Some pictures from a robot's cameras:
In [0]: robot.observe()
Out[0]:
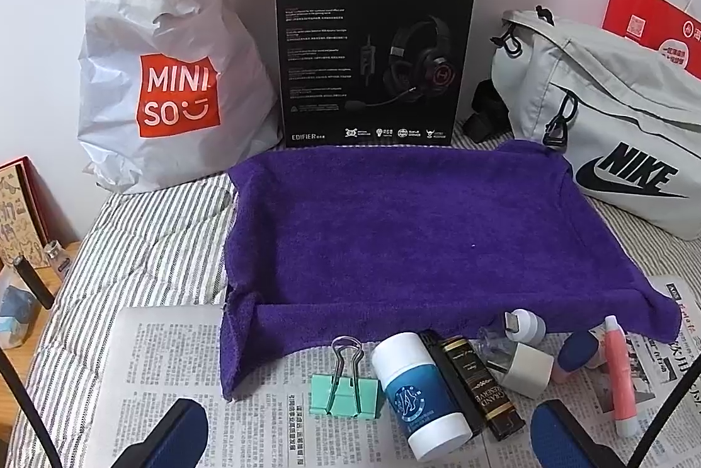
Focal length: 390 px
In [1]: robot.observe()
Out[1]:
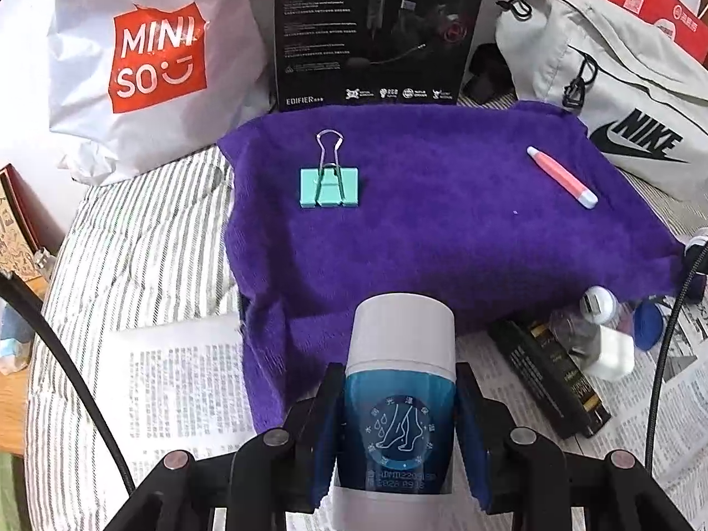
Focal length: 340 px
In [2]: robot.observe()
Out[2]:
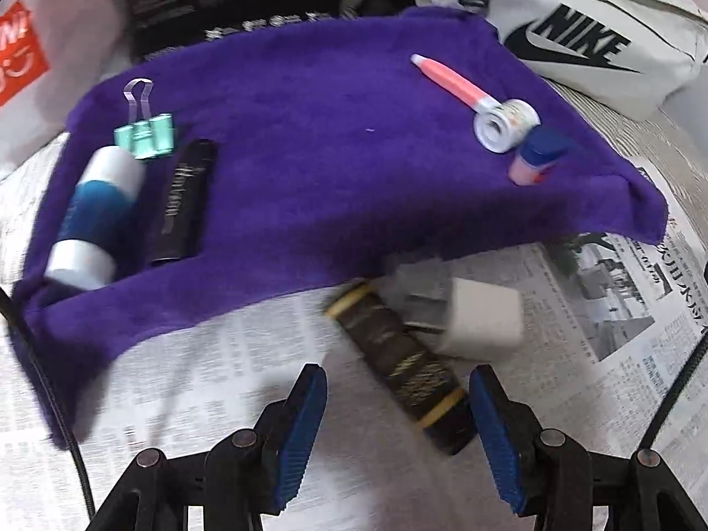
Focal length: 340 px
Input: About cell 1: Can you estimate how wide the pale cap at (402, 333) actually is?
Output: Roughly 3.3 centimeters
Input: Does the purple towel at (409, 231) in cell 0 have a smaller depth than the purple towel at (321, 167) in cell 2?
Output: No
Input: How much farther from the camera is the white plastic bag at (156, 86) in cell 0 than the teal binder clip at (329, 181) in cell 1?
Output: 5.9 centimeters
